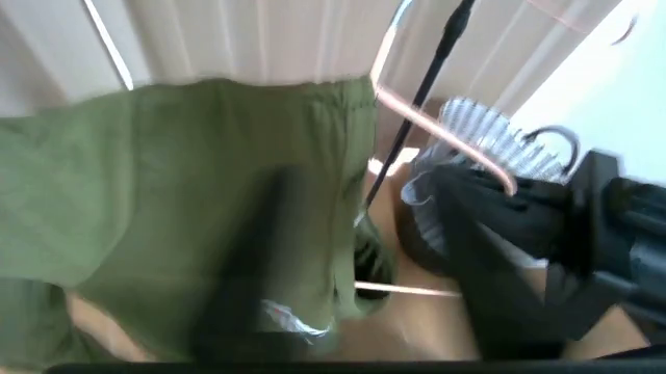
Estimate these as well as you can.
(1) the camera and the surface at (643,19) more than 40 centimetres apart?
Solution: yes
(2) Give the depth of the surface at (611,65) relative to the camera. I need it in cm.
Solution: 111.8 centimetres
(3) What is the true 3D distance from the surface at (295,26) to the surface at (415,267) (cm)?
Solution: 88.1 centimetres
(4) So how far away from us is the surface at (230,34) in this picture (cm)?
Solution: 61.3 centimetres
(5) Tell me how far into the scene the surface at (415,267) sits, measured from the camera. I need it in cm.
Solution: 119.3 centimetres
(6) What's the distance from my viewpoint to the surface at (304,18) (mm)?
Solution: 661 millimetres
